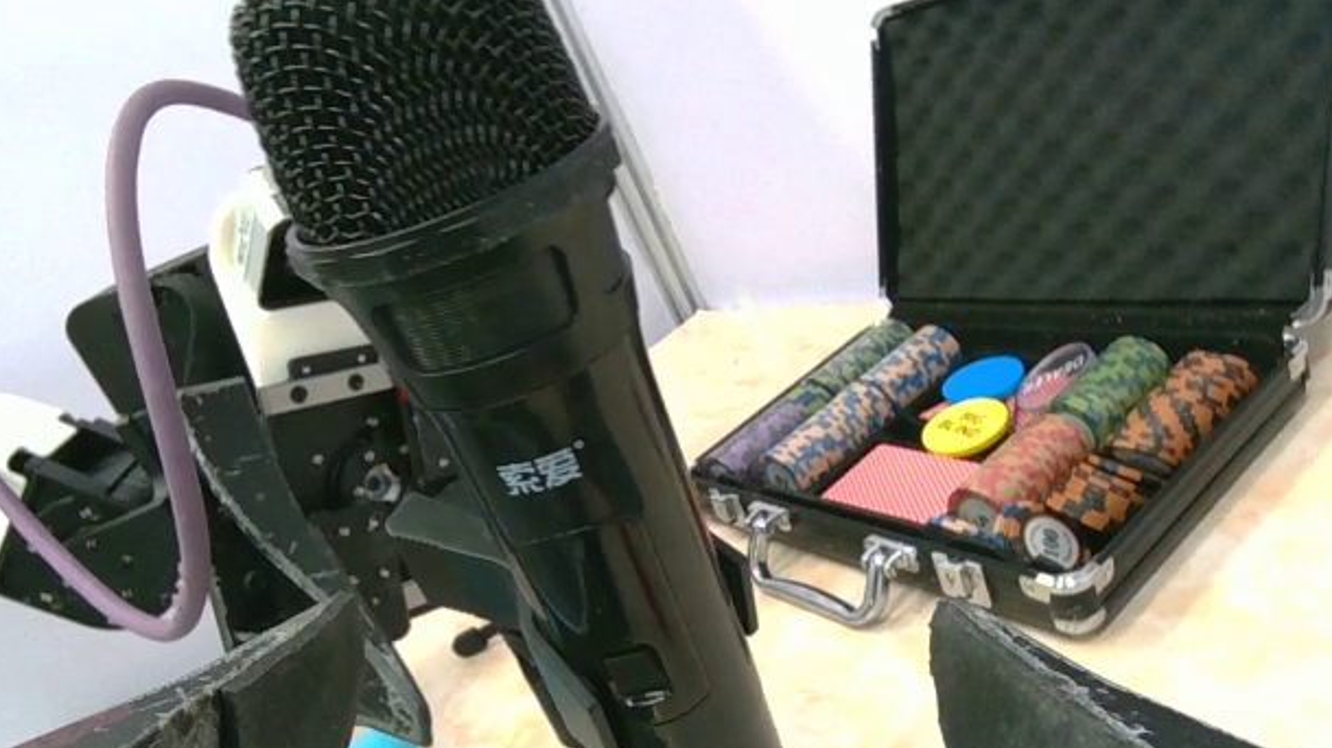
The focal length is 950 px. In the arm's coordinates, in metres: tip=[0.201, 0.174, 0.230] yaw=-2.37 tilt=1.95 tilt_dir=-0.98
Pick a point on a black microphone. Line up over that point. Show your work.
Black microphone: pixel (436, 143)
Where the gripper would land: (646, 620)
Error right in the picture ≈ 0.005 m (measured parallel to the ground, though from here the point appears left of the landing spot)
Error up in the picture ≈ 0.001 m
Picture right, in the arm's axes = (cos(yaw), sin(yaw)) = (cos(-2.37), sin(-2.37)) = (-0.717, -0.697)
Picture up, in the arm's axes = (-sin(yaw), cos(yaw)) = (0.697, -0.717)
Move = error right × picture right + error up × picture up = 0.005 × (-0.717, -0.697) + 0.001 × (0.697, -0.717) = (-0.003, -0.004) m
Goal = tip + move = (0.201, 0.174) + (-0.003, -0.004) = (0.198, 0.170) m
Distance to move = √((-0.003)² + (-0.004)²) = 0.005 m
Lined up before moving (within 0.02 m)? 0.005 < 0.02, so yes
